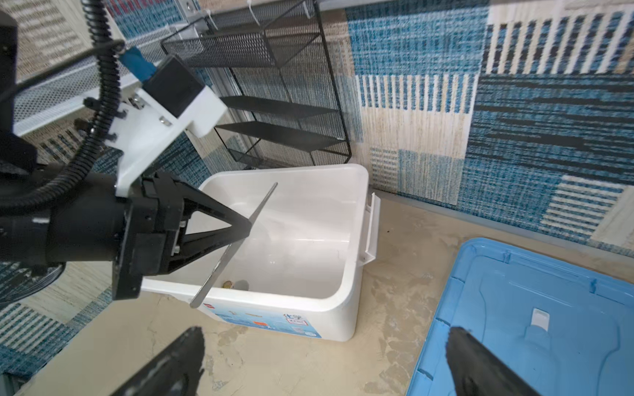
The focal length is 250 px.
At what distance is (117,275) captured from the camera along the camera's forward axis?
0.16 metres

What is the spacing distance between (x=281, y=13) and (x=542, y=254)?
593 millimetres

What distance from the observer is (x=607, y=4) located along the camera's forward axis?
259 millimetres

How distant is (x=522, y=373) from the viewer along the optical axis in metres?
0.30

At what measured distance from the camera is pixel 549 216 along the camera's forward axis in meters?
0.43

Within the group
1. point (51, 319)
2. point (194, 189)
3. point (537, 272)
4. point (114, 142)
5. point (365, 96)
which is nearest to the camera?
point (114, 142)

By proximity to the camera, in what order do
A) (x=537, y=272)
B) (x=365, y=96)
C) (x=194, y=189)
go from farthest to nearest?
(x=365, y=96) > (x=537, y=272) > (x=194, y=189)

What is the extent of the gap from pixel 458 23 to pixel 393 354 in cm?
45.3

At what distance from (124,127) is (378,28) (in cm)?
39.9

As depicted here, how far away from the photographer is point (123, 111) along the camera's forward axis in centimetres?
16.5

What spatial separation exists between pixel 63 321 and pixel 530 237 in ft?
3.29

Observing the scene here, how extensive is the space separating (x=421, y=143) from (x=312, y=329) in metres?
0.38

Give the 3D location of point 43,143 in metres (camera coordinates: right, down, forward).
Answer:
(-0.529, -0.098, 0.503)

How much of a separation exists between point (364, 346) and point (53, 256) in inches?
14.69

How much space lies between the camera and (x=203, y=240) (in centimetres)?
22.2

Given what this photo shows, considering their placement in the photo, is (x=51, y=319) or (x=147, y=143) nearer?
(x=147, y=143)

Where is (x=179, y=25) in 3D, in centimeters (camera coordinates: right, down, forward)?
(-32.5, -38.2, 61.0)

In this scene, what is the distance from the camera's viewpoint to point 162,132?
0.17 meters

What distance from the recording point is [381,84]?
469 mm

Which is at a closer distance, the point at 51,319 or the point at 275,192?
the point at 275,192

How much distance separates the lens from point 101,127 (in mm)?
158

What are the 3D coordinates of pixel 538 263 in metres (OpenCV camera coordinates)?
(0.358, 0.099, 0.387)

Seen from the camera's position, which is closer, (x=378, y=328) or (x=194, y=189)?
(x=194, y=189)
